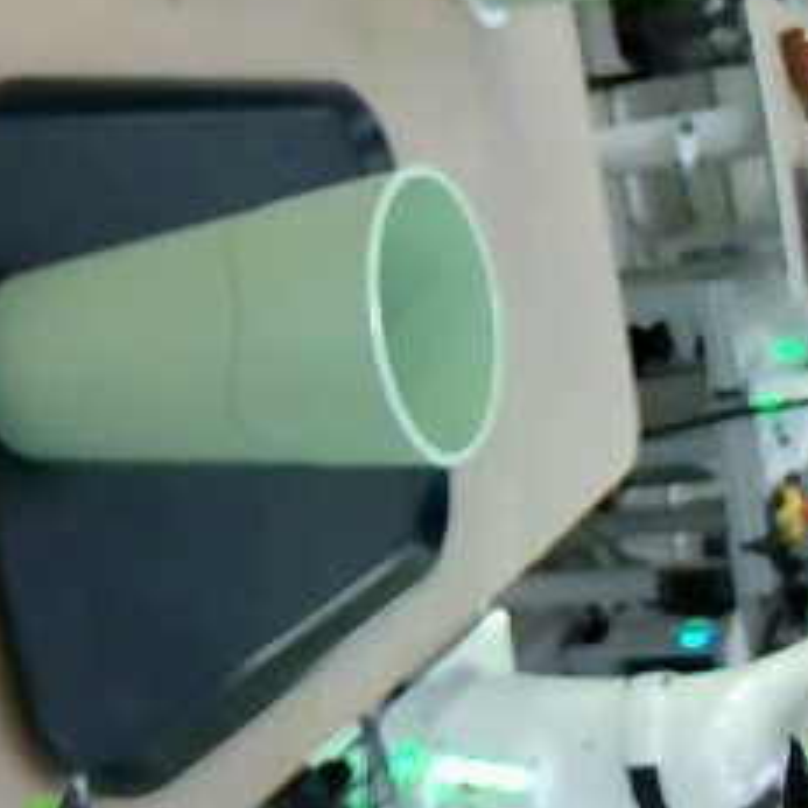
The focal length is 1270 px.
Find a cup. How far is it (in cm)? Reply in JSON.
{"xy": [236, 365], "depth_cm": 35.1}
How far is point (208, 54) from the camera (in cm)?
56.1
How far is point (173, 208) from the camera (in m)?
0.52
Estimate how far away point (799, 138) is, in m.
2.03
